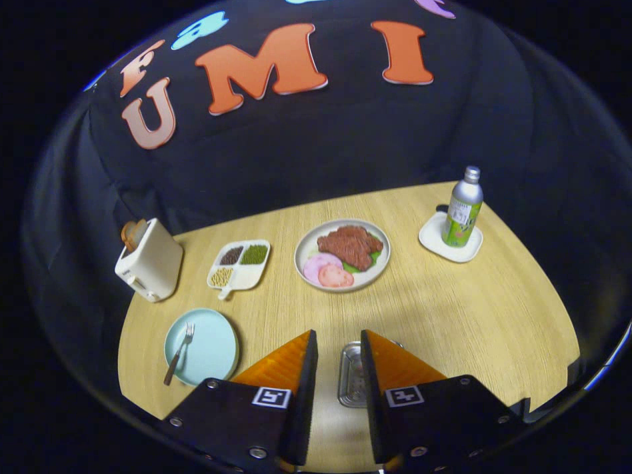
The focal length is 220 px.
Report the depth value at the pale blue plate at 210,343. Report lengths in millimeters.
358 millimeters.
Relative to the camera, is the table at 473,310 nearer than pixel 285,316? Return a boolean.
True
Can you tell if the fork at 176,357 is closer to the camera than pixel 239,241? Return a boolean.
True
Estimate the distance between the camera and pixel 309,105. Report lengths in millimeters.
498 millimeters.
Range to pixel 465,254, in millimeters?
384 millimeters.
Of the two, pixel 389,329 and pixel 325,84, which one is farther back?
Pixel 325,84.
